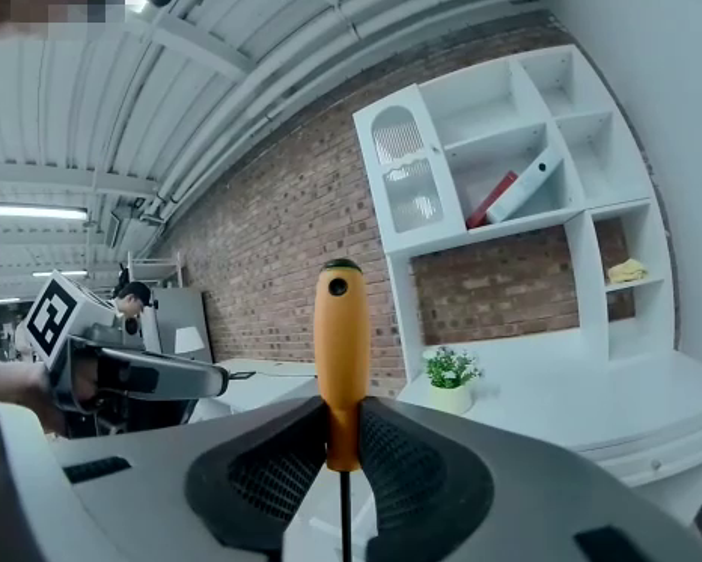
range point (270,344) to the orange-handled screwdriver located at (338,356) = 173.1 centimeters.
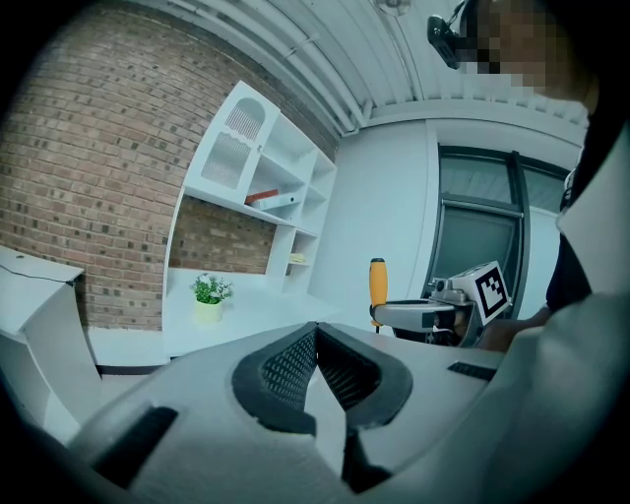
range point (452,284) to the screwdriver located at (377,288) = 12.2 centimeters.
